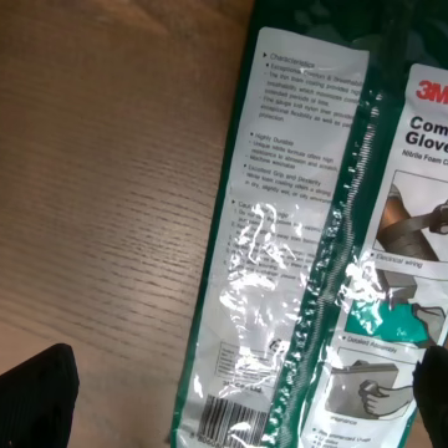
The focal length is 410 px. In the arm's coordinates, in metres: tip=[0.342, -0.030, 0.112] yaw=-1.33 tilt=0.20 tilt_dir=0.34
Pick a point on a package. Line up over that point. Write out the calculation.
Package: at (393, 87)
Where the gripper would land: (245, 237)
Offset right in the image ≈ 0.065 m
Offset up in the image ≈ 0.072 m
Image right, in the arm's axes = (cos(yaw), sin(yaw)) = (cos(-1.33), sin(-1.33)) = (0.238, -0.971)
Image up, in the arm's axes = (-sin(yaw), cos(yaw)) = (0.971, 0.238)
Move = offset right × image right + offset up × image up = 0.065 × (0.238, -0.971) + 0.072 × (0.971, 0.238) = (0.085, -0.046) m
Goal = tip + move = (0.342, -0.030) + (0.085, -0.046) = (0.427, -0.076) m
Length of the move = √(0.085² + (-0.046)²) = 0.097 m
Lined up already (within 0.02 m)? 0.097 ≥ 0.02, so no
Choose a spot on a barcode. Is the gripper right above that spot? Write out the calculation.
Barcode: at (233, 423)
Where the gripper would land: (245, 237)
Offset right in the image ≈ -0.004 m
Offset up in the image ≈ -0.110 m
Image right, in the arm's axes = (cos(yaw), sin(yaw)) = (cos(-1.33), sin(-1.33)) = (0.238, -0.971)
Image up, in the arm's axes = (-sin(yaw), cos(yaw)) = (0.971, 0.238)
Move = offset right × image right + offset up × image up = -0.004 × (0.238, -0.971) + (-0.110) × (0.971, 0.238) = (-0.108, -0.022) m
Goal = tip + move = (0.342, -0.030) + (-0.108, -0.022) = (0.234, -0.052) m
Length of the move = √((-0.108)² + (-0.022)²) = 0.110 m
Lined up (within 0.02 m)? 0.110 ≥ 0.02, so no
